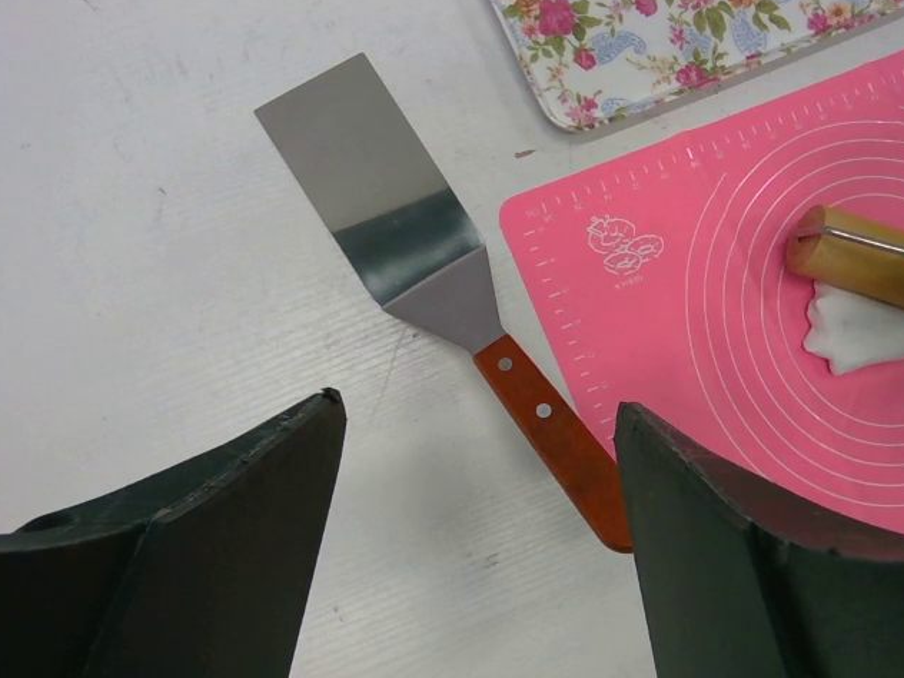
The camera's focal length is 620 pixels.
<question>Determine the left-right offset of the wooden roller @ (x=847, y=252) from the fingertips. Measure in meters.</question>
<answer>My estimate is 0.198 meters right.</answer>
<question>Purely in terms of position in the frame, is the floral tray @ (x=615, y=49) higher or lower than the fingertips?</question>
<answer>In the frame, the floral tray @ (x=615, y=49) appears higher than the fingertips.</answer>
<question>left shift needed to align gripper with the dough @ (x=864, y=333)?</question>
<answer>No.</answer>
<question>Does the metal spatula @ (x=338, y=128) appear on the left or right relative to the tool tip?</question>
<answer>From what I can see, left.</answer>
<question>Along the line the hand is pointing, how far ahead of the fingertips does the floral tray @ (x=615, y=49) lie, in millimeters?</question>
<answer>The floral tray @ (x=615, y=49): 290 millimeters.</answer>
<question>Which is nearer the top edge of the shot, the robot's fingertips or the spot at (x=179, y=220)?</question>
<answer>The spot at (x=179, y=220) is nearer the top of the shot than the robot's fingertips.</answer>
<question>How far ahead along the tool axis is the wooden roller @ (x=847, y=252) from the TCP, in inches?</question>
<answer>6.9 inches ahead.</answer>
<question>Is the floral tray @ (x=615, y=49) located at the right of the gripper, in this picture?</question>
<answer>Yes.</answer>
